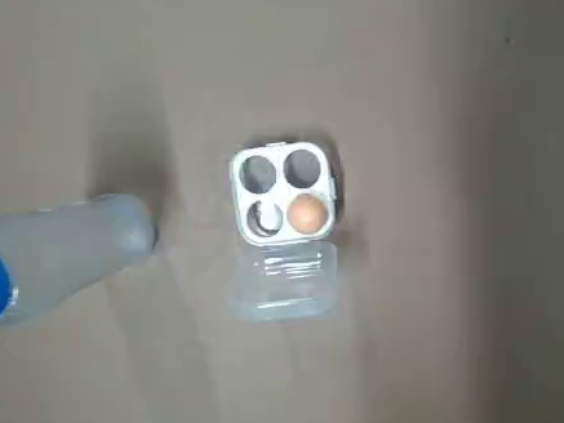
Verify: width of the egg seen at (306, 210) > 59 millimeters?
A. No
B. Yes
A. No
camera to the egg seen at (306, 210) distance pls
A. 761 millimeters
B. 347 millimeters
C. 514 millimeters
C. 514 millimeters
